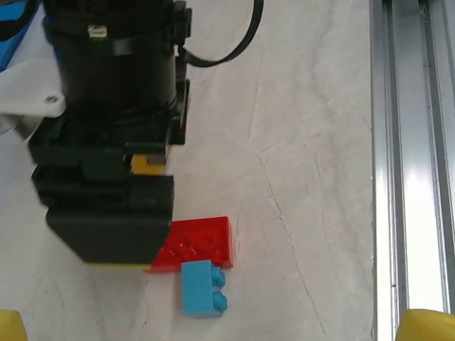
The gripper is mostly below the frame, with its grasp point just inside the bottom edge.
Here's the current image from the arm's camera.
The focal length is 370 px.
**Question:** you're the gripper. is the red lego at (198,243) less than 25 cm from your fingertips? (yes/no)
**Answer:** yes

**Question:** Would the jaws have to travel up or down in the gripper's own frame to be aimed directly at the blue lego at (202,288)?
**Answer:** down

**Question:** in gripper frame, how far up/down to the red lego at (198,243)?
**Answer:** 7.1 cm down

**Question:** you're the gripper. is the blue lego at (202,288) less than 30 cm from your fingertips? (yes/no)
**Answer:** yes

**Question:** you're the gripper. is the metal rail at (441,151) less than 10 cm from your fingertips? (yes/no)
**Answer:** no

